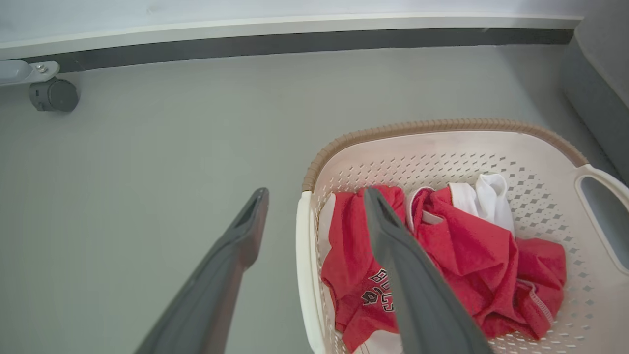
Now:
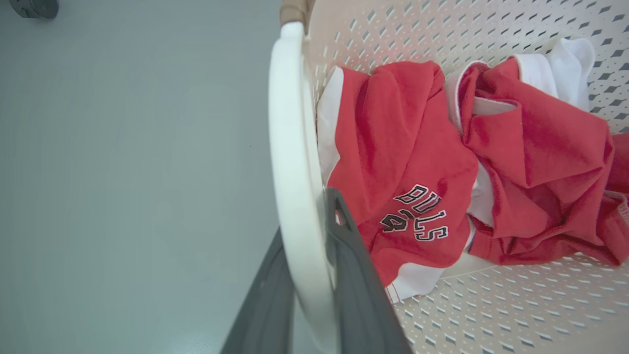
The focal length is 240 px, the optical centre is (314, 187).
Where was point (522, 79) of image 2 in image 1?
[452, 201]
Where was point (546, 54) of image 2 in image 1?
[474, 182]
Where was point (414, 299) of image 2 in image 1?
out of view
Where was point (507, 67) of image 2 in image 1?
[442, 192]
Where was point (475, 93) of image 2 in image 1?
[424, 208]
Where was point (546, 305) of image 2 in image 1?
out of view
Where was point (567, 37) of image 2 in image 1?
[485, 172]
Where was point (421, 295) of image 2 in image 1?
out of view
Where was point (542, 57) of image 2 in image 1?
[467, 185]
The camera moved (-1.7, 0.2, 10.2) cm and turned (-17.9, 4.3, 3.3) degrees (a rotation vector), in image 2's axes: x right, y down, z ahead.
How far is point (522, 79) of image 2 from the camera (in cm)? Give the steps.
Match in image 1: (452, 201)
Lens distortion: too large to triangulate
Depth ≈ 16.6 cm
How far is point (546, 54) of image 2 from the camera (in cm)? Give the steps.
Match in image 1: (474, 182)
Lens distortion: too large to triangulate
Depth ≈ 18.1 cm
